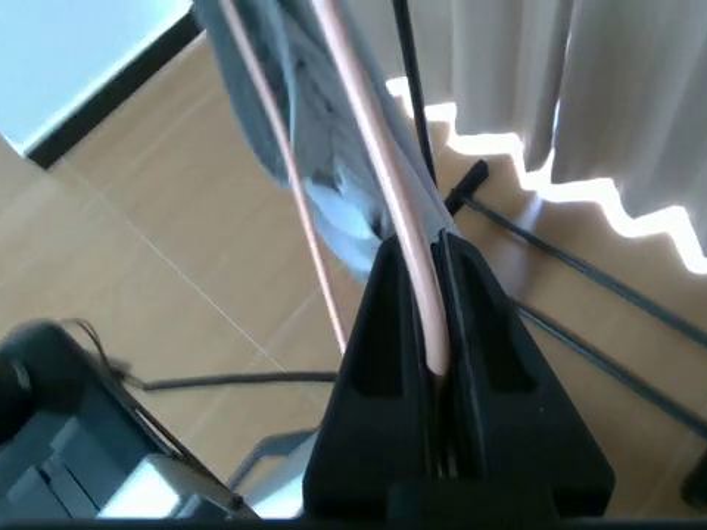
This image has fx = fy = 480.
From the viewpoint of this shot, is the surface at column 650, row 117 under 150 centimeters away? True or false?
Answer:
True
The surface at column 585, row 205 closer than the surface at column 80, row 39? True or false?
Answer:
True
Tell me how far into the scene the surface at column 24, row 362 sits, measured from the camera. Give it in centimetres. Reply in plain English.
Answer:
The depth of the surface at column 24, row 362 is 46.5 centimeters.
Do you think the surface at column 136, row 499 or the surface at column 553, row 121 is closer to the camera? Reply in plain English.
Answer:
In this photo, of the surface at column 136, row 499 and the surface at column 553, row 121, the one closer to the camera is the surface at column 136, row 499.
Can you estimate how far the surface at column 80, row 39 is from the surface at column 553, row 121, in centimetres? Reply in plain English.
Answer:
Taking depth into account, the surface at column 553, row 121 and the surface at column 80, row 39 are 152.8 centimeters apart.
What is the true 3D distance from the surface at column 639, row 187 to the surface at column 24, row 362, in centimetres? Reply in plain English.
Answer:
The surface at column 24, row 362 lies at a distance from the surface at column 639, row 187 of about 107.6 centimeters.
